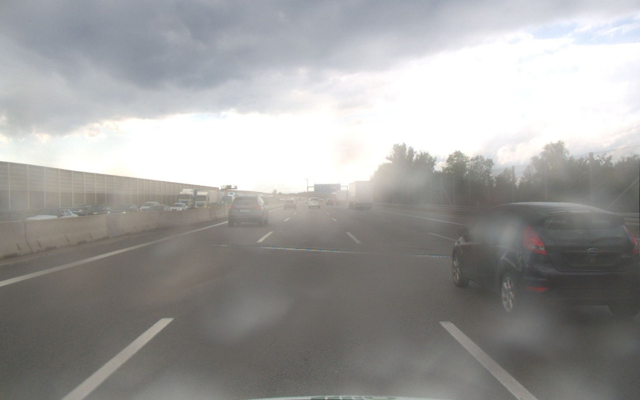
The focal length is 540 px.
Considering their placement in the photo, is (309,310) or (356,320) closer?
(356,320)

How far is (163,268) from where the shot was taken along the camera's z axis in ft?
39.1

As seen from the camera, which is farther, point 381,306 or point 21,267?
point 21,267

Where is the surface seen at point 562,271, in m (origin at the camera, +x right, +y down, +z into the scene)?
(2.44, 0.74, 5.55)

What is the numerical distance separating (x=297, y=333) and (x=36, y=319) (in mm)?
3443

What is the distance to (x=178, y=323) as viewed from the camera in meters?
6.66

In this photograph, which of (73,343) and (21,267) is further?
(21,267)

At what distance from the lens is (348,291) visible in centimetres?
897

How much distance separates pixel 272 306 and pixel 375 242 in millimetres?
11521

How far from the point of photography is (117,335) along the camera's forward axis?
6037mm

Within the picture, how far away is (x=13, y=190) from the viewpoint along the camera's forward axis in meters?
61.9

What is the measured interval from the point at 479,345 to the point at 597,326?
1.15 meters

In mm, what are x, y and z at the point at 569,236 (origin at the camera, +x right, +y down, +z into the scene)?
(2476, 388, 5453)

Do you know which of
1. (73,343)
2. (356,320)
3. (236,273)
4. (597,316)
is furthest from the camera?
(236,273)

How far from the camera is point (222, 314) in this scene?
23.0 feet

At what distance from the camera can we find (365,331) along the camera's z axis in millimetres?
6328

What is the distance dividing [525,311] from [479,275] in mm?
1183

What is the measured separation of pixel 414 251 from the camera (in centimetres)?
1611

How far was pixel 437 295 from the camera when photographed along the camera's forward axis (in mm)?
8618

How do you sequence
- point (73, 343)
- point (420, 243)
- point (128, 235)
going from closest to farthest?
point (73, 343) → point (420, 243) → point (128, 235)

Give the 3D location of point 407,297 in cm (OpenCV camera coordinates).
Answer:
(128, 149, 840)

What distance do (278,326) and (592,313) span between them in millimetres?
3443

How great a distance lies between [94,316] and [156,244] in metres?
11.3
